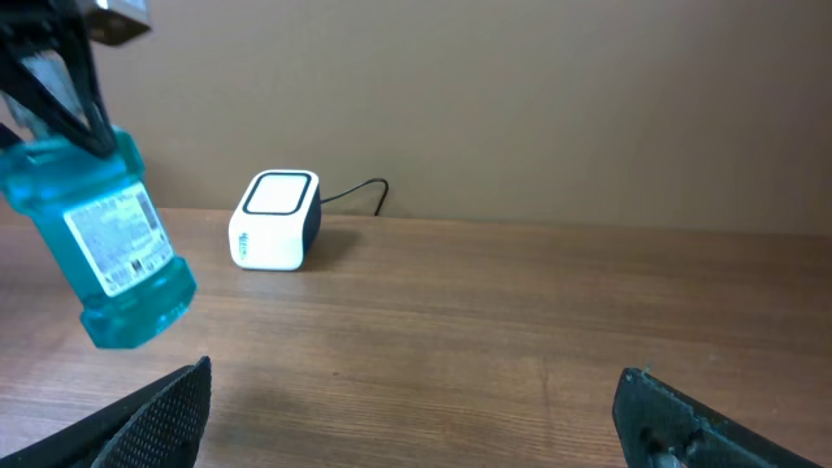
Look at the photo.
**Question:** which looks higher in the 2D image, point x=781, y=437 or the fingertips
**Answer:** The fingertips

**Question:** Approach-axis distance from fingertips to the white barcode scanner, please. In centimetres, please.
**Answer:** About 37.4 centimeters

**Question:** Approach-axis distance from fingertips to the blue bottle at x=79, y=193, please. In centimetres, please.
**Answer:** About 14.4 centimeters

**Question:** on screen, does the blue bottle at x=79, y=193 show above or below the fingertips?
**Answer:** Above

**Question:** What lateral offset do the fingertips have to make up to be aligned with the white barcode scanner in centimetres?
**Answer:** Left 15.9 centimeters

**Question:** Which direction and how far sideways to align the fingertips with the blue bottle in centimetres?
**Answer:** Left 18.3 centimeters

